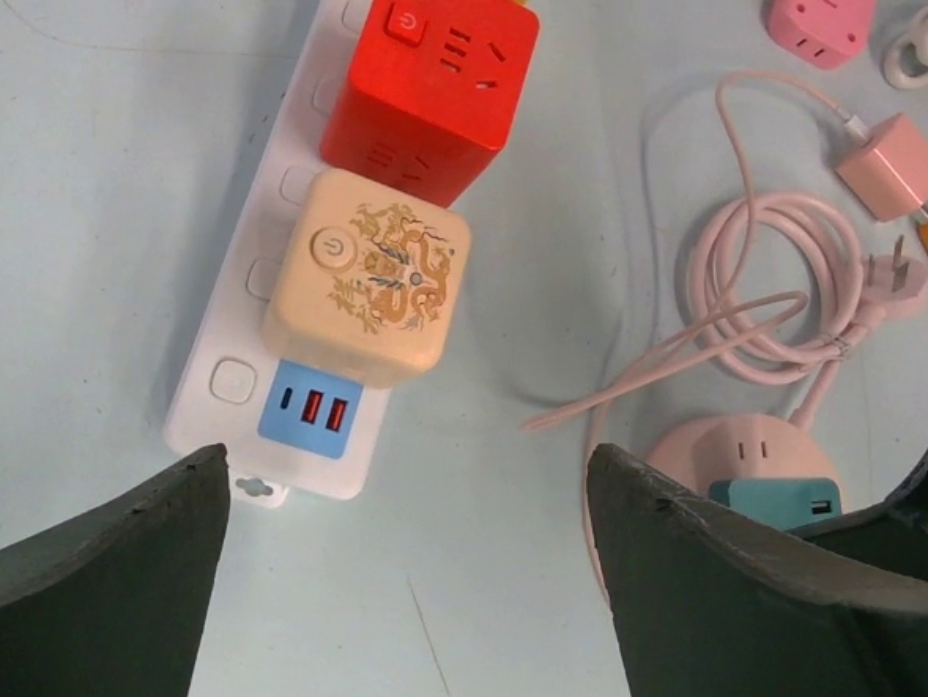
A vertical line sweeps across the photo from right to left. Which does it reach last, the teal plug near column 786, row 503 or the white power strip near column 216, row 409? the white power strip
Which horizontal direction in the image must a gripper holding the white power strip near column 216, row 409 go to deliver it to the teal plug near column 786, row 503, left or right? right
